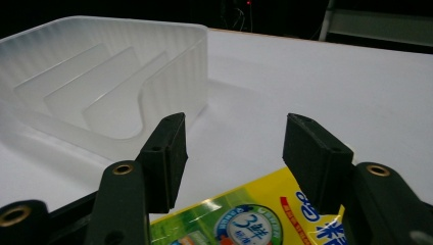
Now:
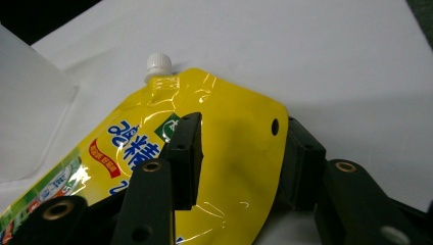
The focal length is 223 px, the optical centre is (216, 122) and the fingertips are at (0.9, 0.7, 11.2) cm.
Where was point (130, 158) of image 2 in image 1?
[326, 240]
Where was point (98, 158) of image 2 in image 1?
[293, 224]
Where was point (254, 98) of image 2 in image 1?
out of view
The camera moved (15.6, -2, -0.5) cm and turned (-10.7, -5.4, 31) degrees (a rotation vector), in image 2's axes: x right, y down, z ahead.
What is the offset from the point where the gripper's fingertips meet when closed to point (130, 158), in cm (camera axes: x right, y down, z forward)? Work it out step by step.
In image 1: (326, 240)
Lens distortion: small
With the camera's turn undone = (326, 240) rotated by (10.7, 5.4, -31) degrees = (382, 121)
Shift in x = 382 − 130 = 252 px
Pixels from centre = 382 − 216 = 166 px
Depth = (focal length × move right − pixels from centre × move ahead) / shift = (223 × 15.6 − 166 × (-0.5)) / 252 = (3478.8 − (-83)) / 252 = 3561.8 / 252 = 14.1 cm
Right of the camera = (x − centre x) × depth / focal length = (130 − 216) × 14.1 / 223 = -5.4 cm
Down from the camera = (y − centre y) × depth / focal length = (158 − 122) × 14.1 / 223 = 2.3 cm
Offset = (right, down, depth) − fingertips = (-5.4, 2.3, 14.1) − (0.9, 0.7, 11.2) = (-6.3, 1.6, 2.9) cm
Between the fingers? no
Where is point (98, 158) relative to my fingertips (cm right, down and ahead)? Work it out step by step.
In image 1: (293, 224)
Lens distortion: small
With the camera's turn undone = (293, 224) rotated by (10.7, 5.4, -31) degrees = (344, 124)
Shift in x = 344 − 98 = 246 px
Pixels from centre = 344 − 216 = 128 px
Depth = (focal length × move right − pixels from centre × move ahead) / shift = (223 × 15.6 − 128 × (-0.5)) / 246 = (3478.8 − (-64)) / 246 = 3542.8 / 246 = 14.4 cm
Right of the camera = (x − centre x) × depth / focal length = (98 − 216) × 14.4 / 223 = -7.6 cm
Down from the camera = (y − centre y) × depth / focal length = (158 − 122) × 14.4 / 223 = 2.3 cm
Offset = (right, down, depth) − fingertips = (-7.6, 2.3, 14.4) − (0.9, 0.7, 11.2) = (-8.5, 1.6, 3.2) cm
Between the fingers? no
